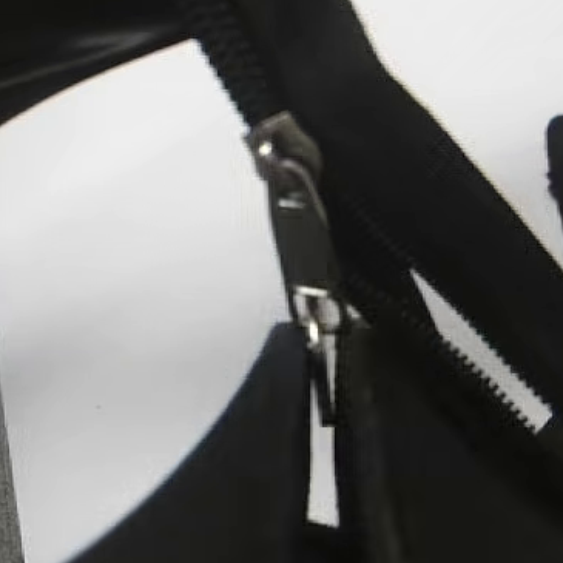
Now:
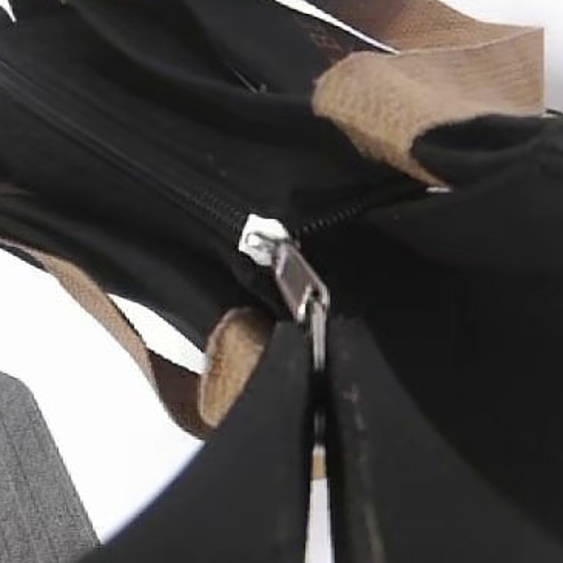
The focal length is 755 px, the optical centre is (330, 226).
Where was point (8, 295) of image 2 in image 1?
[105, 509]
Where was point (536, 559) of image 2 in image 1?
on the gripper
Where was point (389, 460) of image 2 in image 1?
on the gripper
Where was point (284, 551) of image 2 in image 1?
on the gripper
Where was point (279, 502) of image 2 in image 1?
on the gripper
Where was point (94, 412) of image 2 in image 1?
out of view
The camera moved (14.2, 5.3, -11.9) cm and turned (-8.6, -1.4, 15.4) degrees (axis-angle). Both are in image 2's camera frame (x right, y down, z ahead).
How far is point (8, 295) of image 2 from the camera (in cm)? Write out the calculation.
Match in image 1: (105, 509)
Lens distortion: small
Corrected for the turn = (105, 509) rotated by (8.6, 1.4, -15.4) degrees = (199, 429)
Shift in x = 199 - 8 = 191 px
Pixels from centre = 199 - 330 = -131 px
Depth = (focal length * move right - pixels from centre * move ahead) / shift = (755 * 14.2 - (-131) * (-11.9)) / 191 = (10721 - 1558.9) / 191 = 9162.1 / 191 = 48.0 cm
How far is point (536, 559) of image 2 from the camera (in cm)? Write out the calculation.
Match in image 1: it moves with the camera, so can't triangulate
Depth by eye ≈ 6.3 cm
